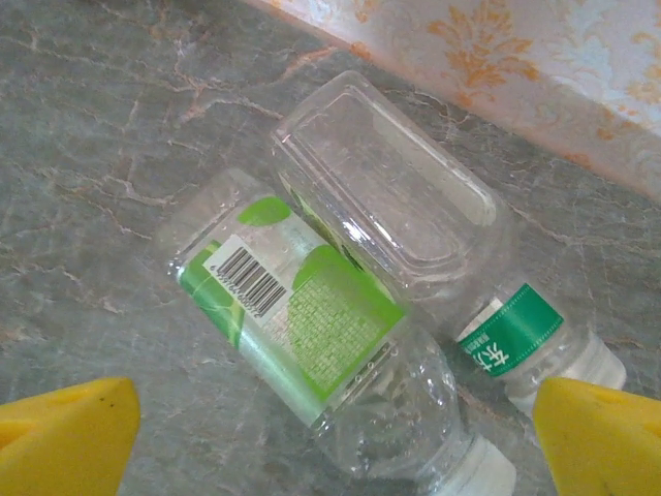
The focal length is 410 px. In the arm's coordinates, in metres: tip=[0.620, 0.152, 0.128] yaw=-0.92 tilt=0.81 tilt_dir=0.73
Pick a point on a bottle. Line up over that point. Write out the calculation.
Bottle: at (390, 198)
Spot straight below the gripper: (347, 395)
Gap right in the picture ≈ 0.018 m
Gap up in the picture ≈ 0.073 m
Picture right, in the arm's axes = (cos(yaw), sin(yaw)) = (cos(-0.92), sin(-0.92)) = (0.606, -0.796)
Picture up, in the arm's axes = (-sin(yaw), cos(yaw)) = (0.796, 0.606)
Move = gap right × picture right + gap up × picture up = 0.018 × (0.606, -0.796) + 0.073 × (0.796, 0.606) = (0.069, 0.030) m
Target = tip + move = (0.620, 0.152) + (0.069, 0.030) = (0.689, 0.182) m
Length of the move = √(0.069² + 0.030²) = 0.075 m
Already lined up (within 0.02 m)? 0.075 ≥ 0.02, so no
